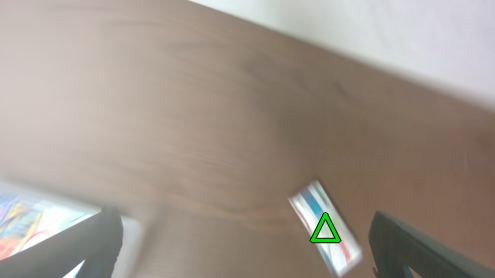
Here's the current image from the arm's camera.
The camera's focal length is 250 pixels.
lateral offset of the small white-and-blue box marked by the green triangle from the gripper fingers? Right 12.0 cm.
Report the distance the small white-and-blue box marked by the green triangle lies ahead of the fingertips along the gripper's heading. 21.9 cm.
